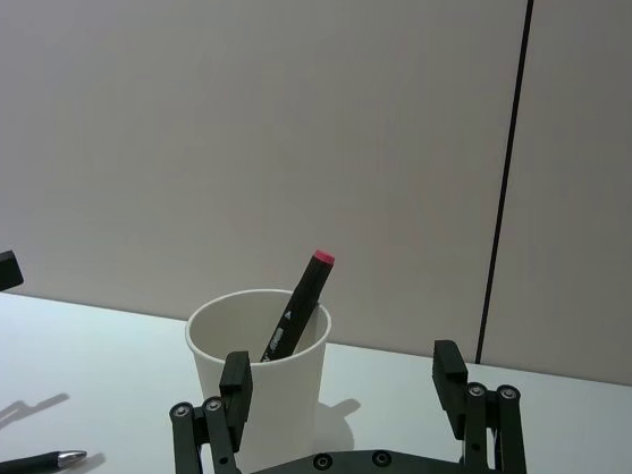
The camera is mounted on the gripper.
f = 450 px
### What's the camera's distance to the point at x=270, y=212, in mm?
Looks like 422mm.

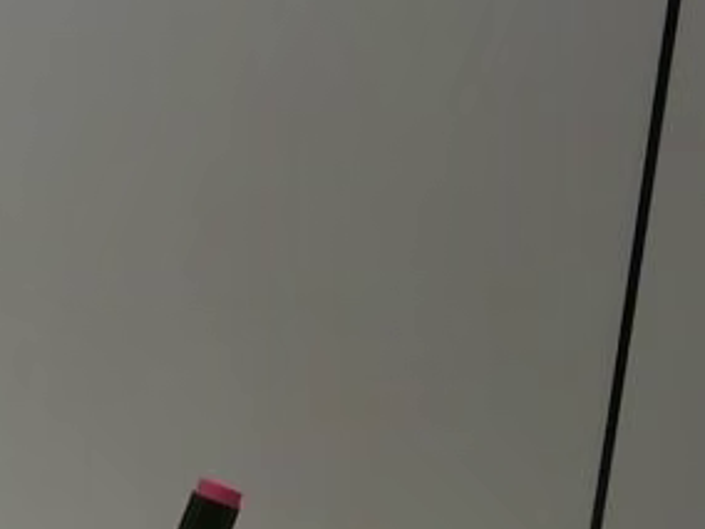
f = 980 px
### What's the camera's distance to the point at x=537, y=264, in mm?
Looks like 372mm.

